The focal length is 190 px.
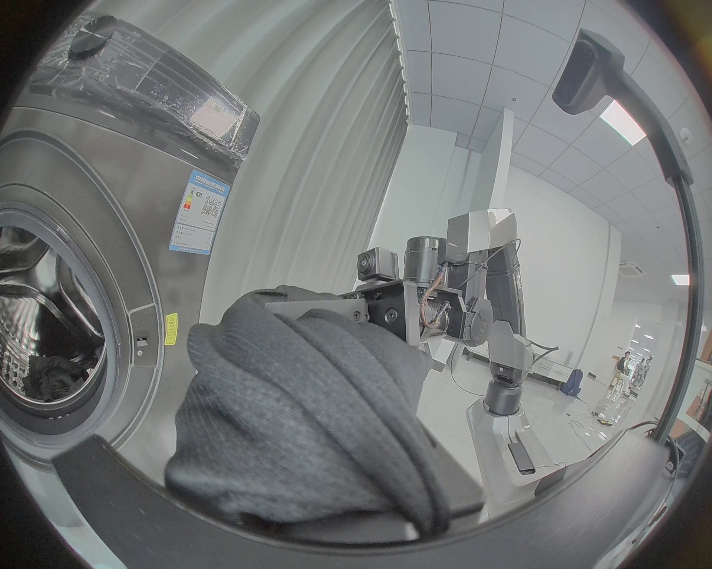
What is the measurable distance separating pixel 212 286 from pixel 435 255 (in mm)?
886

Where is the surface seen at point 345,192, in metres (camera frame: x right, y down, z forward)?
(-0.082, -0.701, 1.392)

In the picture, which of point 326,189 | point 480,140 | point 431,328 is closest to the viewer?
point 431,328

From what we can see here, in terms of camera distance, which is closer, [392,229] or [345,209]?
[345,209]

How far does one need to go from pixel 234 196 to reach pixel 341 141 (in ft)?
2.657

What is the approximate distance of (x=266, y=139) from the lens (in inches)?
25.57

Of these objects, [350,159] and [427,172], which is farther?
[427,172]

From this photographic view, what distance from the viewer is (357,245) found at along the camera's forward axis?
2096mm

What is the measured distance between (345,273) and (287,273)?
0.948 metres

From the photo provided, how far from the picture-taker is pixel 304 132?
784 millimetres

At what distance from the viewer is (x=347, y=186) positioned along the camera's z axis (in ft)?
4.564

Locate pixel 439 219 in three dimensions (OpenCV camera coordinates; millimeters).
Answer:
(1104, -839, 2333)

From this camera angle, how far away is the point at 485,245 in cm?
23.2

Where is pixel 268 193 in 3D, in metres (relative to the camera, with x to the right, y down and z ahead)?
(-0.394, -0.411, 0.778)

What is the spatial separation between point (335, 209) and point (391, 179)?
1.471m

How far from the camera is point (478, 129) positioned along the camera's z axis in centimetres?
178.6

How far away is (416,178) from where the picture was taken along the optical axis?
91.56 inches

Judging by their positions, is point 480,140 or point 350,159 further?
point 480,140

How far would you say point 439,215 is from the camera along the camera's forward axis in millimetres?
2327

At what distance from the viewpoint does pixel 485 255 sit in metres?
0.239

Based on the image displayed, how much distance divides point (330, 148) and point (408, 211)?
162.1 centimetres

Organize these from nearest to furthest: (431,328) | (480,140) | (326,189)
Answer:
(431,328), (326,189), (480,140)

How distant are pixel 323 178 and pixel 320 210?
0.207 m
